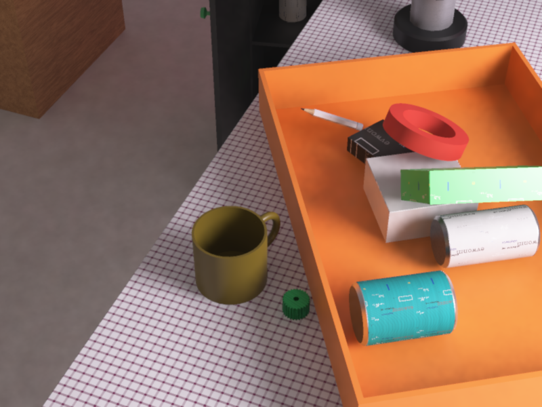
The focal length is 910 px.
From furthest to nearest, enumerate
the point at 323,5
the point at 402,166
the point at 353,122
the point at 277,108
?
the point at 323,5 > the point at 277,108 > the point at 353,122 > the point at 402,166

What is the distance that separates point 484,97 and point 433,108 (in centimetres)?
8.9

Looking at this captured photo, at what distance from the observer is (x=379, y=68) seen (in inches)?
54.28

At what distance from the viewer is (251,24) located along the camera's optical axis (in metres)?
2.59

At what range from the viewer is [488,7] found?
1.62 m

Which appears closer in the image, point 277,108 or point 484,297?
point 484,297

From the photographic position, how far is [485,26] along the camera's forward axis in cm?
157.4

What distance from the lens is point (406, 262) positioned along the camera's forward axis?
3.798 feet

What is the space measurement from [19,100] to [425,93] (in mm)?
1781

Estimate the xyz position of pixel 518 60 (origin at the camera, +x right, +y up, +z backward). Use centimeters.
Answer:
(37.5, 21.7, -137.8)

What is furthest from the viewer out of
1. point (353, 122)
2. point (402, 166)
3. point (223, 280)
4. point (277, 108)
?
point (277, 108)

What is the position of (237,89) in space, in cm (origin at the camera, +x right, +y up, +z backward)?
(-9.3, 31.3, -251.6)

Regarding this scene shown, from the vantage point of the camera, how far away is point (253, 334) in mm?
1077

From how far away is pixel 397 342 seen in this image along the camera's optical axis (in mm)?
1063

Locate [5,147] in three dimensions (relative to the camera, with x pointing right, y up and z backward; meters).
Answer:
(-0.813, 0.171, -2.791)

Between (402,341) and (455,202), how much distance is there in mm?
175

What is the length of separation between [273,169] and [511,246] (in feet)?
1.17

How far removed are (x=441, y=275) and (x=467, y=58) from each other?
47.9 centimetres

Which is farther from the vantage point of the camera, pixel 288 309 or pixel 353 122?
pixel 353 122

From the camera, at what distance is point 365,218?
47.90 inches

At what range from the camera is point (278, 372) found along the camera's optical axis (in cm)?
103.5

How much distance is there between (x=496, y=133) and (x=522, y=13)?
0.36m

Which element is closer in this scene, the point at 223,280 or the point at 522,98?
the point at 223,280
